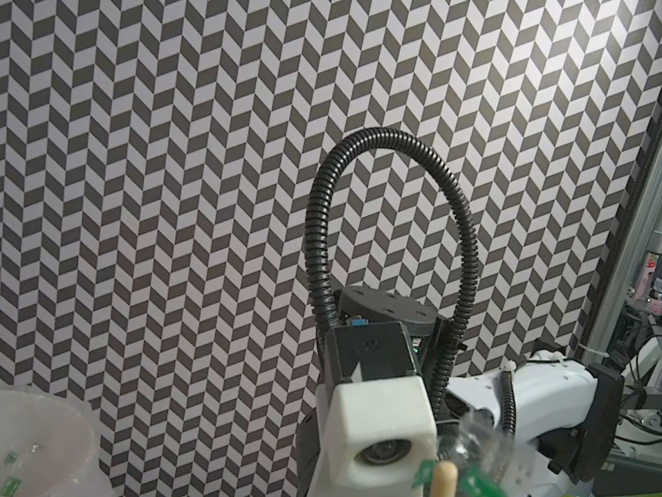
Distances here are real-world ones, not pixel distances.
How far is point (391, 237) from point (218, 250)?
0.794 feet

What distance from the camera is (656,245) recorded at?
2.113 feet

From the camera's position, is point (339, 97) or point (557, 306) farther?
point (557, 306)

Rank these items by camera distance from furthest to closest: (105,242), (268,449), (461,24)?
1. (268,449)
2. (105,242)
3. (461,24)

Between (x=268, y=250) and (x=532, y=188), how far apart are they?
37.9cm

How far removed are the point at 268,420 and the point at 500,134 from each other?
52.0cm

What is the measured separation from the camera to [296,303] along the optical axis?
67.6 cm

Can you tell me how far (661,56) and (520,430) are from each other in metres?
0.536

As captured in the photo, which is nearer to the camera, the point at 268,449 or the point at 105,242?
the point at 105,242

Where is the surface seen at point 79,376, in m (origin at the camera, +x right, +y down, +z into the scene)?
(-0.367, 0.180, 0.697)

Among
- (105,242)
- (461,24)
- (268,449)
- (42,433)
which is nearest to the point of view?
(42,433)

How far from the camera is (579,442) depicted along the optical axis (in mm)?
425

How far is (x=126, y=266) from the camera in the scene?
0.665 m

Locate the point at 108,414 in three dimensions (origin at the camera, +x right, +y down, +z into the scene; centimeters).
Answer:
(-33.3, 24.0, 70.9)

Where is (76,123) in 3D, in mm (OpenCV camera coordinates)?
(-321, -145, 628)

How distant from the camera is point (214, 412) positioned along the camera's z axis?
71.1 cm

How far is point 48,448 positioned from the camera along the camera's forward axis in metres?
0.457

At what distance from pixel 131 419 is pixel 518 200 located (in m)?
0.650

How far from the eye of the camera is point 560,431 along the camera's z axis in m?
0.433

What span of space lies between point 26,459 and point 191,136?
38.8cm

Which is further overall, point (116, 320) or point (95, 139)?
point (116, 320)

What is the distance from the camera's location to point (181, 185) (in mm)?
644

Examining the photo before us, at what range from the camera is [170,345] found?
0.689 meters
